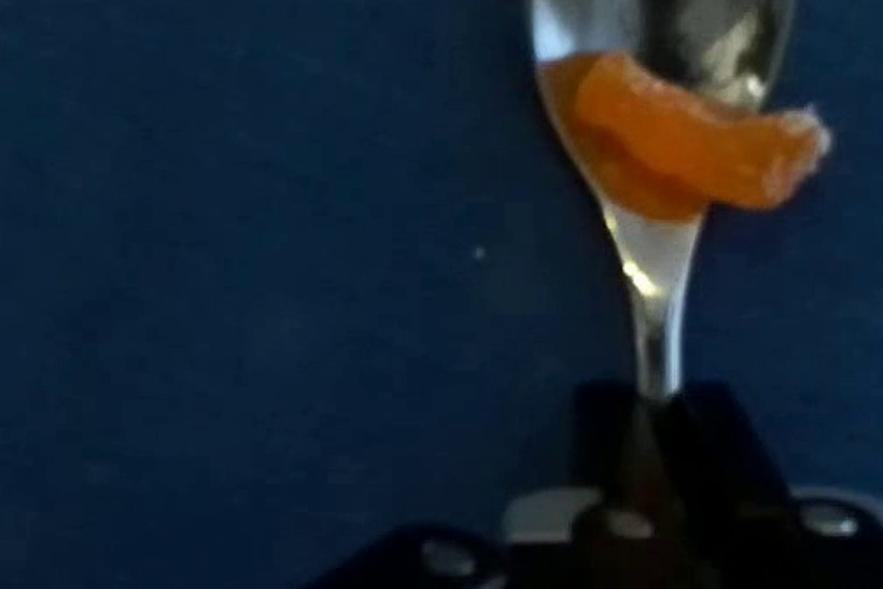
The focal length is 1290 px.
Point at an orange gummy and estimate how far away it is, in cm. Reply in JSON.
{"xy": [737, 157], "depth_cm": 16.3}
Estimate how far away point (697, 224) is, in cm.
16.9
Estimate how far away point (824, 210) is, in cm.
17.5
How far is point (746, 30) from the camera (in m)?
0.165
